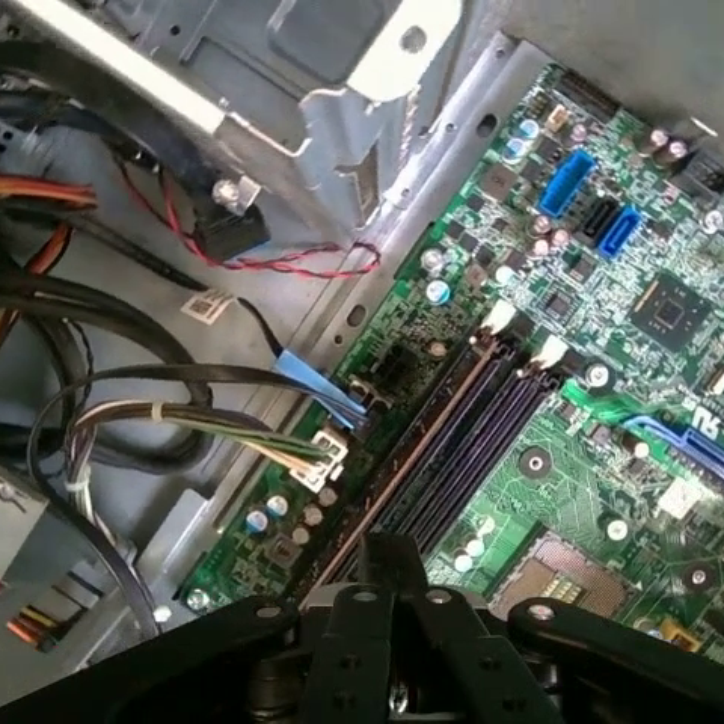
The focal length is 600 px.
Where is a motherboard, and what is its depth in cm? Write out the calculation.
Position in the image: (589, 370)
Opposite edges: (509, 608), (583, 79)
Apparent size = sqrt((583 - 509)^2 + (608 - 79)^2) = 534 px
True size ≈ 19.2 cm
Depth = focal length * true size / apparent size = 600 * 19.2 / 534 = 21.6 cm
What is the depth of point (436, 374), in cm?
21.7
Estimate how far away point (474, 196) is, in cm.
21.0
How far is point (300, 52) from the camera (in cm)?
22.4
